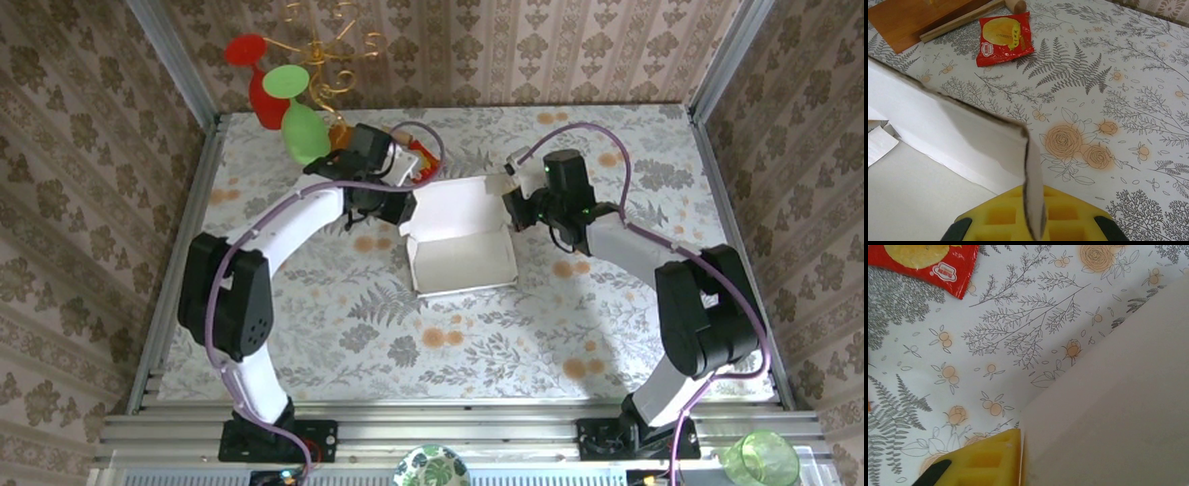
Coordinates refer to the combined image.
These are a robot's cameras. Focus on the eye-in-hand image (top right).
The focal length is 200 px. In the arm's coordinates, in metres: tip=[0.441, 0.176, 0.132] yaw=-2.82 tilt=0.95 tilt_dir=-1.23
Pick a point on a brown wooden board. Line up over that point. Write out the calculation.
Brown wooden board: pixel (913, 20)
Where the gripper would land: (1036, 213)
Error right in the image: about -0.192 m
Error up in the image: about 0.290 m
Image right, in the arm's axes = (cos(yaw), sin(yaw)) = (cos(-2.82), sin(-2.82)) = (-0.949, -0.316)
Image up, in the arm's axes = (-sin(yaw), cos(yaw)) = (0.316, -0.949)
Move = error right * image right + error up * image up = -0.192 * (-0.949, -0.316) + 0.290 * (0.316, -0.949) = (0.274, -0.215) m
New position = tip + move = (0.441, 0.176) + (0.274, -0.215) = (0.715, -0.039) m
Length of the move = sqrt(0.274^2 + (-0.215)^2) = 0.348 m
Lined up before moving (within 0.02 m)? 0.348 >= 0.02, so no
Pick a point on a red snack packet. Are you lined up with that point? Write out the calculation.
Red snack packet: pixel (1004, 37)
Where the gripper would land: (1036, 213)
Error right in the image: about -0.039 m
Error up in the image: about 0.237 m
Image right, in the arm's axes = (cos(yaw), sin(yaw)) = (cos(-2.82), sin(-2.82)) = (-0.949, -0.316)
Image up, in the arm's axes = (-sin(yaw), cos(yaw)) = (0.316, -0.949)
Move = error right * image right + error up * image up = -0.039 * (-0.949, -0.316) + 0.237 * (0.316, -0.949) = (0.112, -0.213) m
New position = tip + move = (0.441, 0.176) + (0.112, -0.213) = (0.553, -0.037) m
Length of the move = sqrt(0.112^2 + (-0.213)^2) = 0.241 m
Lined up (within 0.02 m)? 0.241 >= 0.02, so no
